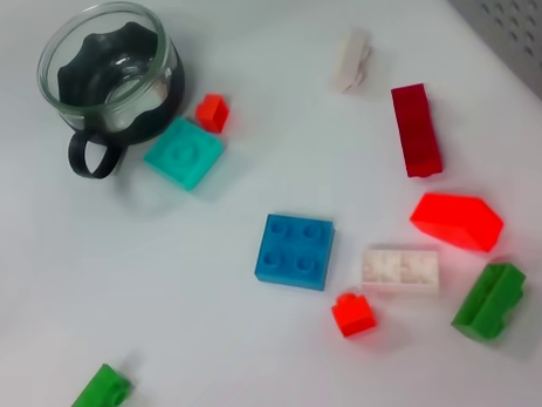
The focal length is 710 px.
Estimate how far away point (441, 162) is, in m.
0.33
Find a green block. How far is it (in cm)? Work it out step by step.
Location: (487, 307)
Endpoints: (470, 337), (513, 265)
Size in the image = sqrt((513 - 470)**2 + (337 - 265)**2) = 84 px
Actual size ~ 3.3 cm
Distance = focal length * actual size / size in the image = 710 * 3.3 / 84 = 27.9 cm
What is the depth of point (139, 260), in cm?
36.4
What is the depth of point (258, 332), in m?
0.32
